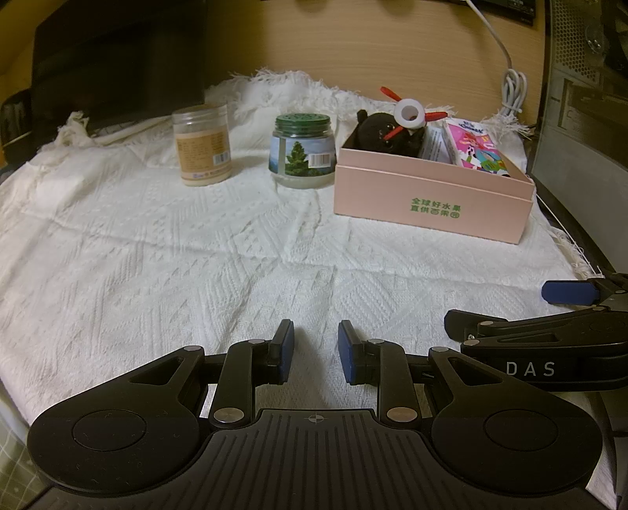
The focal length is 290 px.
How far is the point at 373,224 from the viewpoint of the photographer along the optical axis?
0.293 meters

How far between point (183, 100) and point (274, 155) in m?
0.223

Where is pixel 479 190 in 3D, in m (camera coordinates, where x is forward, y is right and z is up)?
(0.241, 0.147, 0.064)

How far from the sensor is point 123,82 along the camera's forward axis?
39.1cm

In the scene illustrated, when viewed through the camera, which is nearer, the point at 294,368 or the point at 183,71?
the point at 294,368

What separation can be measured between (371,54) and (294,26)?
15.0cm

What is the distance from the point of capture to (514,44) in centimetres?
32.7

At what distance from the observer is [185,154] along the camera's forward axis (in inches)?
13.65

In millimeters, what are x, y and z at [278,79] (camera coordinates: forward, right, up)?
(443, -72, 315)

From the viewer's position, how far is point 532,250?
0.873ft

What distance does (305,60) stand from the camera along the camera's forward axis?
1.458 feet

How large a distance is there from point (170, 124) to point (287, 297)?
46.9cm

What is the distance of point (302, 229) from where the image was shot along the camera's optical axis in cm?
28.6

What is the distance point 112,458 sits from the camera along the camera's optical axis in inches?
1.47

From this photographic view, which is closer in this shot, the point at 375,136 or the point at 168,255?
the point at 168,255

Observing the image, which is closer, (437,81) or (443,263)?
(443,263)

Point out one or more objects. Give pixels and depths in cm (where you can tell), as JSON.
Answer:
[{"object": "white cable", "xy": [510, 90]}, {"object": "black monitor", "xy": [118, 59], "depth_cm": 36.4}, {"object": "white knitted cloth", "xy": [157, 255], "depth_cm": 25.2}, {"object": "pink box", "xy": [428, 204], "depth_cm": 26.3}, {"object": "green-lidded jar", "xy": [304, 151], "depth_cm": 32.5}, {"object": "pink Kleenex tissue pack", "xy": [477, 151], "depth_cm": 27.8}]

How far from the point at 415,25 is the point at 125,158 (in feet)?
1.797
